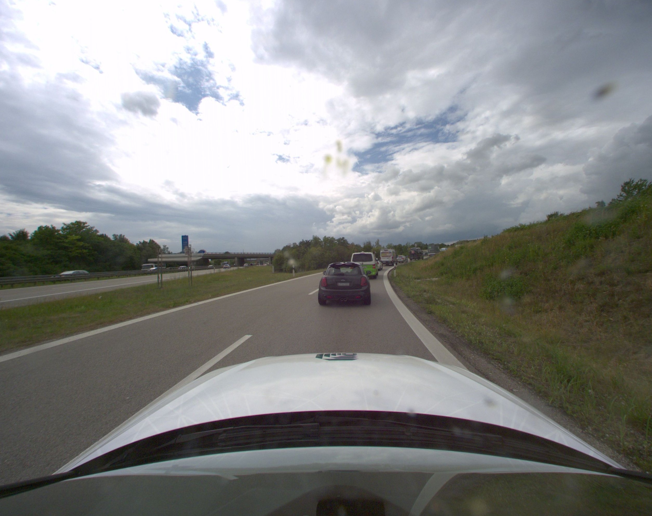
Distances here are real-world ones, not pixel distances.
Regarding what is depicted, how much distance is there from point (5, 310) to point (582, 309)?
1742cm

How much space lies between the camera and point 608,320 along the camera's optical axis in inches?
211

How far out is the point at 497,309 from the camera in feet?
24.6

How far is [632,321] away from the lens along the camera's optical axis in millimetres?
4907

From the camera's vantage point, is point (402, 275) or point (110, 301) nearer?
point (110, 301)

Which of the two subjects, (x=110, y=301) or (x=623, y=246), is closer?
(x=623, y=246)

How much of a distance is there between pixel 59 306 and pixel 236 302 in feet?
21.6

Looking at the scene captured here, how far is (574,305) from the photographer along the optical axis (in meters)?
6.35

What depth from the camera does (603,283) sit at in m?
6.45

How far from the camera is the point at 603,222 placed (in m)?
8.20

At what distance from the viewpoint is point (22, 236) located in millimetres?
62622

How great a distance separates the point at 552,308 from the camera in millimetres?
6734

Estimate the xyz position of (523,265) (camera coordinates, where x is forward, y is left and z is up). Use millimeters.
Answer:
(10113, -8116, -302)

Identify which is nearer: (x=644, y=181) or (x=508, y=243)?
(x=508, y=243)

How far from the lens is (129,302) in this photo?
35.5ft

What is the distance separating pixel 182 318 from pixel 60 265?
211 ft

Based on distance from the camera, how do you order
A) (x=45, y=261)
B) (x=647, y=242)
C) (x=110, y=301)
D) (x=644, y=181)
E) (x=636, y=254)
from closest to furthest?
(x=647, y=242), (x=636, y=254), (x=110, y=301), (x=644, y=181), (x=45, y=261)

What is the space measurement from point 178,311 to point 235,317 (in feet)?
7.10

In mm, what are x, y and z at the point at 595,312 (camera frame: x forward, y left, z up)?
(5615, -6208, -1234)

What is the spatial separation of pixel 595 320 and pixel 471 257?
10887 millimetres

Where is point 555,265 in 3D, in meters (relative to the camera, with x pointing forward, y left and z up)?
(8.62, -8.10, -0.24)

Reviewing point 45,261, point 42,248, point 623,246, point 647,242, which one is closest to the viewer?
point 647,242

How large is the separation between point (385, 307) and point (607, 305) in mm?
5169
